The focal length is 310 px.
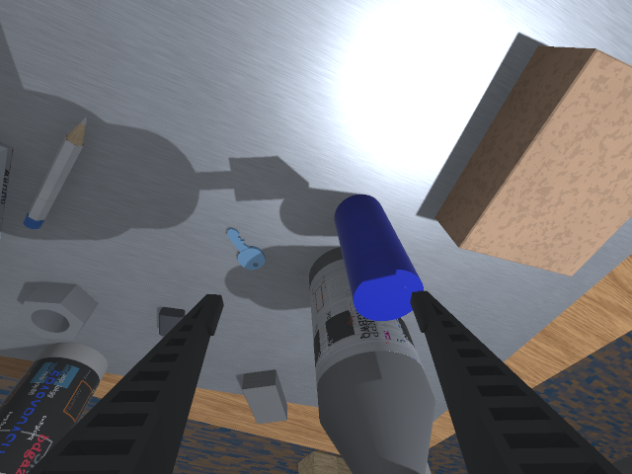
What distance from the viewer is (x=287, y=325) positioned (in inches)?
10.75

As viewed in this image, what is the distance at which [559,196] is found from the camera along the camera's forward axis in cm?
17.2

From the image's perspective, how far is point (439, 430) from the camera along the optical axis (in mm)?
409

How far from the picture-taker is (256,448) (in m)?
2.40

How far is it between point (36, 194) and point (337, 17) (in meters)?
0.21

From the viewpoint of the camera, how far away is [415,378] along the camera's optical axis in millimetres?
146

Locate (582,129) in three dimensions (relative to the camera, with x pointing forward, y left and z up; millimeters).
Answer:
(152, -132, 53)

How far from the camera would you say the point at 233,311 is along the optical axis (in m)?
0.26

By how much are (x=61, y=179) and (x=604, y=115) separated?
0.959ft

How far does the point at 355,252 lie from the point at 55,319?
0.24 metres

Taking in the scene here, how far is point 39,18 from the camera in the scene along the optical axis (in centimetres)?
14.5

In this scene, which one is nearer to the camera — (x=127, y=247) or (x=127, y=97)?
(x=127, y=97)

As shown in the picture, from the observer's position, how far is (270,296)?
25.3cm

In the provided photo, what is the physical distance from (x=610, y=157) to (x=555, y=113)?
4.6cm

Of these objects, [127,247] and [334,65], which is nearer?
[334,65]

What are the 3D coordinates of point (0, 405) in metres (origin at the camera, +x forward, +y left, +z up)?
(0.225, 0.231, -0.123)

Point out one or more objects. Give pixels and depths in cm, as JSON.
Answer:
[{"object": "block", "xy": [265, 396], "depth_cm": 30.1}, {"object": "bottle", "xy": [367, 379], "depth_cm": 14.2}, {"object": "USB stick", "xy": [169, 319], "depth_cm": 24.7}, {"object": "cylinder", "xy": [374, 260], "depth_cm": 14.8}, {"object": "pencil", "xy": [55, 177], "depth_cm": 17.8}, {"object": "box", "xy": [550, 165], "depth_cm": 16.2}]

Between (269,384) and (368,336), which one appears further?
(269,384)
